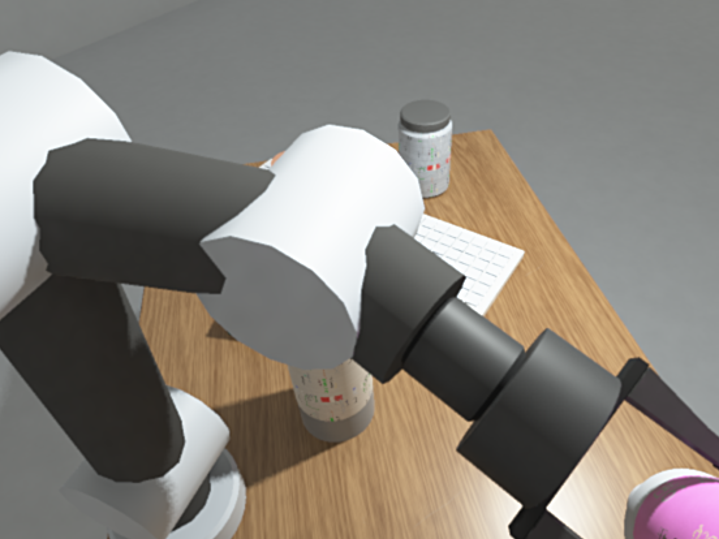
From the viewpoint of this photo, the surface at <193, 274> is 0.245 m away.
A string stretched from the jar at <426, 143> to the surface at <186, 232> would measure 0.557 m.
The distance separating the surface at <29, 249> and the surface at <394, 339> is roughly 0.150 m.
The estimated depth of the jar at <426, 143> from the camera is 0.745 m.
